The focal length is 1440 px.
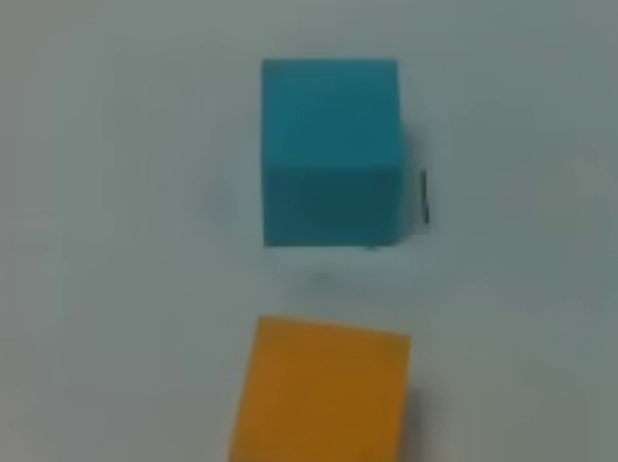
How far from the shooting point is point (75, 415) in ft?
1.321

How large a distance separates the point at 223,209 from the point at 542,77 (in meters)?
0.118

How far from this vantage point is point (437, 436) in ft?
1.309

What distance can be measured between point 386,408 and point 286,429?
2.5cm

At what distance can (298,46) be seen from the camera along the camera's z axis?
48.4 cm

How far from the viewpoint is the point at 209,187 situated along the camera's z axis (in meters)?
0.448

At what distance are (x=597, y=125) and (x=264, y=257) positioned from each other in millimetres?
119

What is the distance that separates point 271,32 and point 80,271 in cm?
11.2

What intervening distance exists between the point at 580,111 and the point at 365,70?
0.085 metres

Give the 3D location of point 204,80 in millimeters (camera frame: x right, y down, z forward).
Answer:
(-34, -49, 474)

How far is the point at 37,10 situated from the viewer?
491 mm

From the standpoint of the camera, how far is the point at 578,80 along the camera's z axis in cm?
47.6

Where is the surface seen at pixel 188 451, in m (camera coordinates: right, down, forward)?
(-0.033, 0.060, 0.396)

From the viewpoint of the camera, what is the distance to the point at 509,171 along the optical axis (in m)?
0.454

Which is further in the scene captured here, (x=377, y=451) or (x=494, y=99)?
(x=494, y=99)

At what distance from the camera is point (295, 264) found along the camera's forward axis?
433 mm

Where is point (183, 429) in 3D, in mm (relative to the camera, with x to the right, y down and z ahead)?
(-34, 54, 400)

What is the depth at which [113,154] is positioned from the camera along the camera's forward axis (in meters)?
0.455

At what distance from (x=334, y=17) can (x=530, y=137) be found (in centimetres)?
8.2
